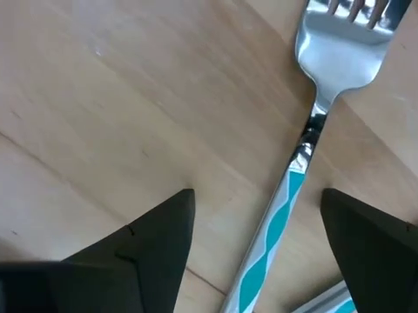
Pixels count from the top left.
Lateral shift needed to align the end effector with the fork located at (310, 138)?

Taken left-right from the claw, the fork located at (310, 138) is located 14 mm right.

